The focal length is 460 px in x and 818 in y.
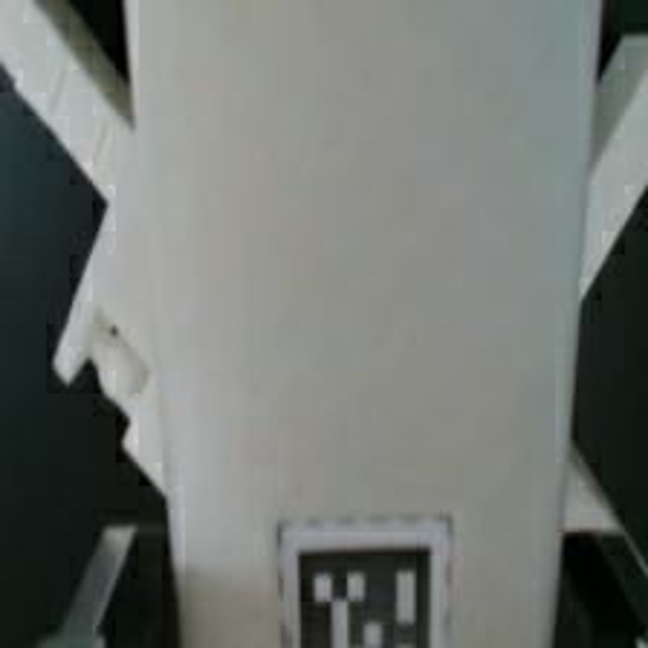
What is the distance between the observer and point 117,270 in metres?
0.097

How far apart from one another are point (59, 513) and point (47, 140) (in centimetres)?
11.5

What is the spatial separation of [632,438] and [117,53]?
0.279 meters

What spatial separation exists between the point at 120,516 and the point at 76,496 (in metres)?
0.024

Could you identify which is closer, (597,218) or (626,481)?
(597,218)

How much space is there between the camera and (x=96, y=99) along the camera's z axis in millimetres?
191

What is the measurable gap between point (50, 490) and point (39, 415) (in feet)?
0.083

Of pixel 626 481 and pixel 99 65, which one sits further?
pixel 626 481

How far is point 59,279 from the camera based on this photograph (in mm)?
231

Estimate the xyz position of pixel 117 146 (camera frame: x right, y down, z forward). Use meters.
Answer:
(-0.089, -0.041, 0.194)

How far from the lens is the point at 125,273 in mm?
97

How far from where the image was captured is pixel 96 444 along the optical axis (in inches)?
9.71

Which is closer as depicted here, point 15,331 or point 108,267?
point 108,267

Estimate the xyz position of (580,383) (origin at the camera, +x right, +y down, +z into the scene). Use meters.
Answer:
(0.129, 0.019, 0.235)

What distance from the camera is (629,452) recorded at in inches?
9.49

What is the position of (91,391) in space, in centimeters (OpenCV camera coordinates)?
(-12.5, 2.2, 24.1)

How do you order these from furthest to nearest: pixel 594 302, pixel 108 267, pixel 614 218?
pixel 594 302, pixel 614 218, pixel 108 267

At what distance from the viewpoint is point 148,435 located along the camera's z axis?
0.340 ft

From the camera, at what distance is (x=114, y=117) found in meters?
0.193

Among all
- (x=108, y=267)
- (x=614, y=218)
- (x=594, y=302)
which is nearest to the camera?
(x=108, y=267)

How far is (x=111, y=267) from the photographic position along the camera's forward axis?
9.7 cm

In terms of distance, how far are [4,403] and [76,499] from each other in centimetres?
4.6
